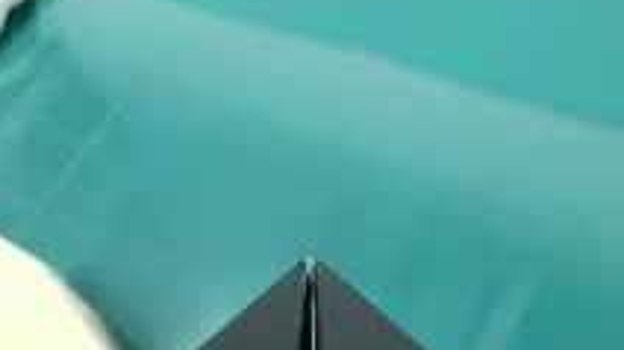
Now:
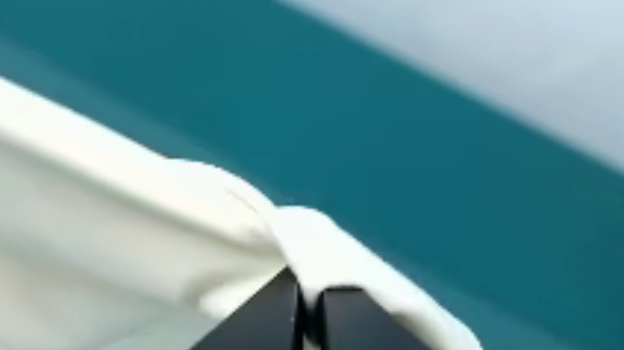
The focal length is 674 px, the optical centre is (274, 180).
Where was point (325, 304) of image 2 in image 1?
on the gripper
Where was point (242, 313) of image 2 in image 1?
on the gripper
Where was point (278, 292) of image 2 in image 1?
on the gripper
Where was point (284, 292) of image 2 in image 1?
on the gripper
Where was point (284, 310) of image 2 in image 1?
on the gripper
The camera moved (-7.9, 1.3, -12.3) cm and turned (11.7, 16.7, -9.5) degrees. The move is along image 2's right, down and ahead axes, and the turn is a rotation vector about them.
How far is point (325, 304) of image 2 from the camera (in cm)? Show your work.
In image 1: it moves with the camera, so can't triangulate
Depth ≈ 14.1 cm
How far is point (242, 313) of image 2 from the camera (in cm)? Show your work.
In image 1: it moves with the camera, so can't triangulate
Depth ≈ 13.5 cm
